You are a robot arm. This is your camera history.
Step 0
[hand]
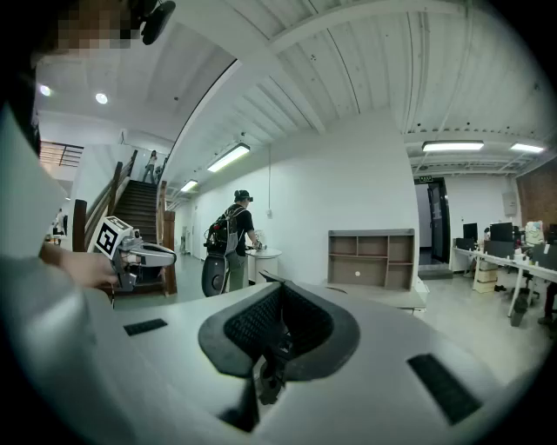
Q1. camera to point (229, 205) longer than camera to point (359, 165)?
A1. Yes.

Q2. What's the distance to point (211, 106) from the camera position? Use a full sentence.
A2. Measured from the camera, point (211, 106) is 1.39 m away.

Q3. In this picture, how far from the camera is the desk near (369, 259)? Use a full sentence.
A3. The distance from the camera to the desk near (369, 259) is 1.26 m.

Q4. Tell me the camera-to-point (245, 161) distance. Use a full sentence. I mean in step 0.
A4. The camera is separated from point (245, 161) by 2.85 m.

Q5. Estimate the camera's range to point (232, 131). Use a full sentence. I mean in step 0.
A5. The depth of point (232, 131) is 2.00 m.

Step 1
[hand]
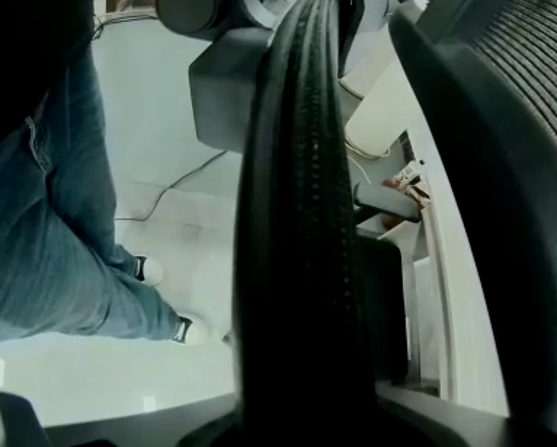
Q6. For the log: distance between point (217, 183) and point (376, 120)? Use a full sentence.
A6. The vector from point (217, 183) to point (376, 120) has a length of 0.89 m.

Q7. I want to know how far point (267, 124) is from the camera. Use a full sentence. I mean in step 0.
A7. The estimated depth of point (267, 124) from the camera is 1.87 m.

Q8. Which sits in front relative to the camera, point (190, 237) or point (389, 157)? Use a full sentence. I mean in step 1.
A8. Weighing point (190, 237) against point (389, 157) for camera distance, the nearer is point (190, 237).

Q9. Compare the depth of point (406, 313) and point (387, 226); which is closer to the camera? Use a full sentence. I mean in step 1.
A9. Of point (387, 226) and point (406, 313), the one nearer the lens is point (406, 313).

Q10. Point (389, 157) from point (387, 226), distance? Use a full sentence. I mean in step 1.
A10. The distance of point (389, 157) from point (387, 226) is about 0.59 m.

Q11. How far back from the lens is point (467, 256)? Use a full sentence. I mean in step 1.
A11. From the lens, point (467, 256) is about 0.53 m away.

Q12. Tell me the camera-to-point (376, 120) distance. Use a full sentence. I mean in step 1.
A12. Point (376, 120) appears at a camera distance of 1.13 m.

